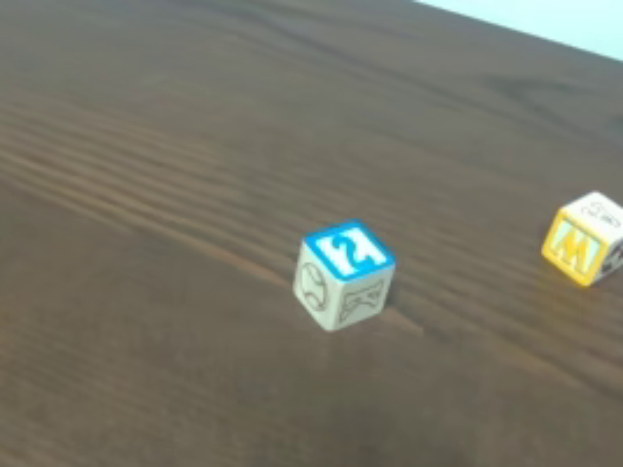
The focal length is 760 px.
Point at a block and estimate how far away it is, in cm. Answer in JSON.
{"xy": [345, 266], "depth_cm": 30.3}
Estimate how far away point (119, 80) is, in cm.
43.7
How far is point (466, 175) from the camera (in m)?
0.421
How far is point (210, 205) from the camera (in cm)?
36.6
